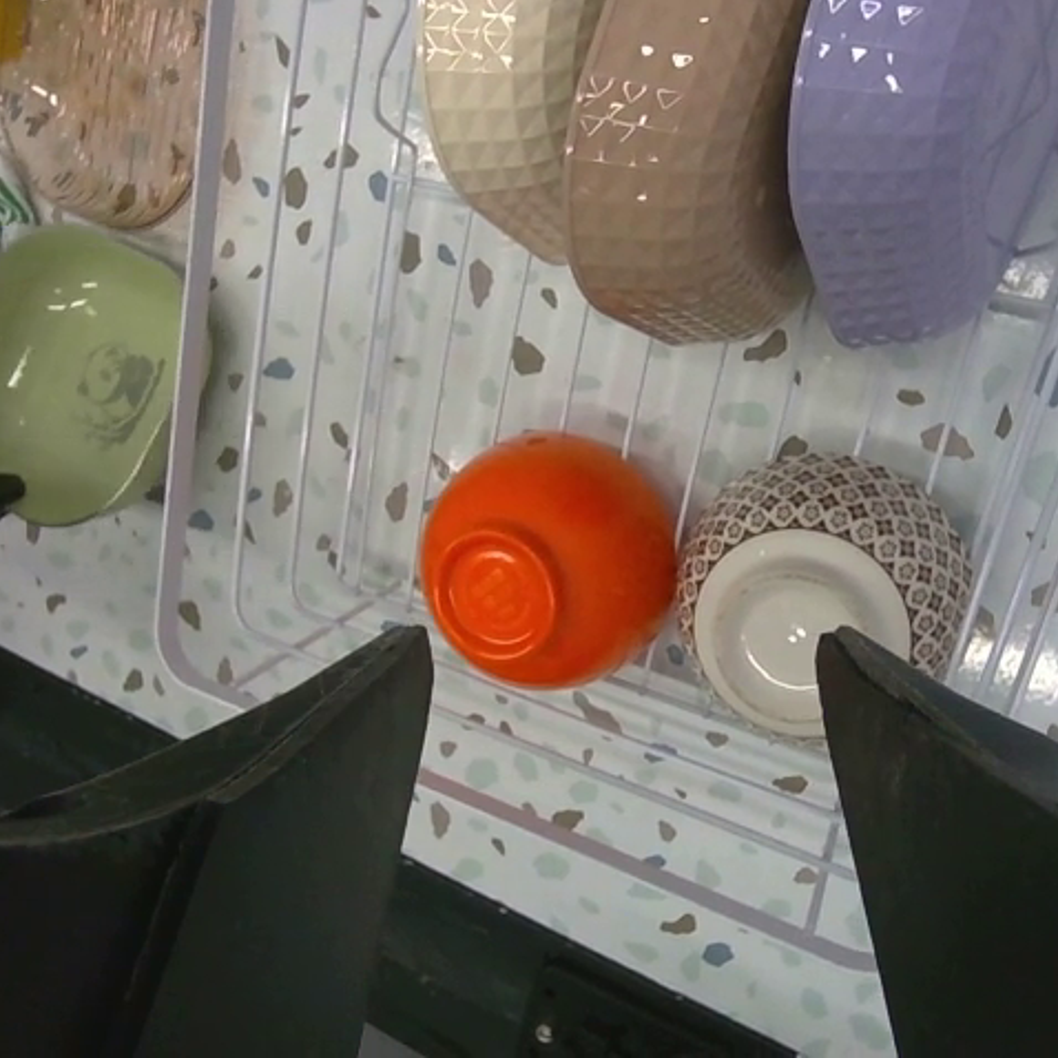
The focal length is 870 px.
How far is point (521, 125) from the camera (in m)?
0.228
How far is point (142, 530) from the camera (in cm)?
49.7
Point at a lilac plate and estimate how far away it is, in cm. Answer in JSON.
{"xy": [932, 100], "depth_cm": 19.1}
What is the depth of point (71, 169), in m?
0.467
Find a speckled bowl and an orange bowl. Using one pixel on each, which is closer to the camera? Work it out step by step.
Speckled bowl: pixel (820, 543), depth ≈ 28.8 cm
Orange bowl: pixel (550, 538), depth ≈ 32.5 cm
Compare the depths: 28.8 < 32.5
Answer: speckled bowl
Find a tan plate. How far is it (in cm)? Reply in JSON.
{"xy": [687, 255], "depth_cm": 21.7}
